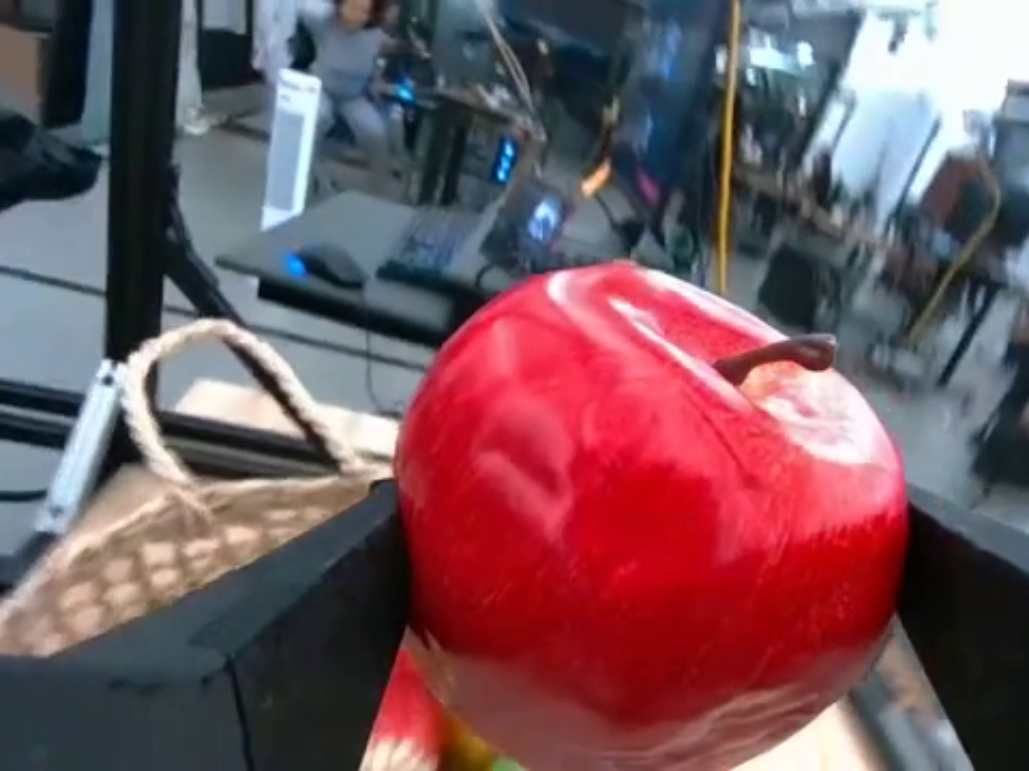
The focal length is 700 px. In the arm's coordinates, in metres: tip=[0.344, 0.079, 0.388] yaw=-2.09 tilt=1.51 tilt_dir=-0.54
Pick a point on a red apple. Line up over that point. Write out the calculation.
Red apple: at (654, 504)
Where the gripper would land: (658, 509)
Error right in the image ≈ -0.008 m
Error up in the image ≈ -0.026 m
Image right, in the arm's axes = (cos(yaw), sin(yaw)) = (cos(-2.09), sin(-2.09)) = (-0.496, -0.868)
Image up, in the arm's axes = (-sin(yaw), cos(yaw)) = (0.868, -0.496)
Move = error right × image right + error up × image up = -0.008 × (-0.496, -0.868) + (-0.026) × (0.868, -0.496) = (-0.019, 0.020) m
New position = tip + move = (0.344, 0.079) + (-0.019, 0.020) = (0.325, 0.099) m
Distance to move = √((-0.019)² + 0.020²) = 0.028 m
Lined up before moving (within 0.02 m)? 0.028 ≥ 0.02, so no
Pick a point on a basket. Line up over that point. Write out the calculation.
Basket: at (121, 568)
Where the gripper would land: (658, 509)
Error right in the image ≈ -0.190 m
Error up in the image ≈ 0.184 m, ignoring height (the point only appears below the landing spot because of the viewpoint)
Image right, in the arm's axes = (cos(yaw), sin(yaw)) = (cos(-2.09), sin(-2.09)) = (-0.496, -0.868)
Image up, in the arm's axes = (-sin(yaw), cos(yaw)) = (0.868, -0.496)
Move = error right × image right + error up × image up = -0.190 × (-0.496, -0.868) + 0.184 × (0.868, -0.496) = (0.254, 0.074) m
New position = tip + move = (0.344, 0.079) + (0.254, 0.074) = (0.598, 0.153) m
Distance to move = √(0.254² + 0.074²) = 0.265 m
Lined up before moving (within 0.02 m)? 0.265 ≥ 0.02, so no
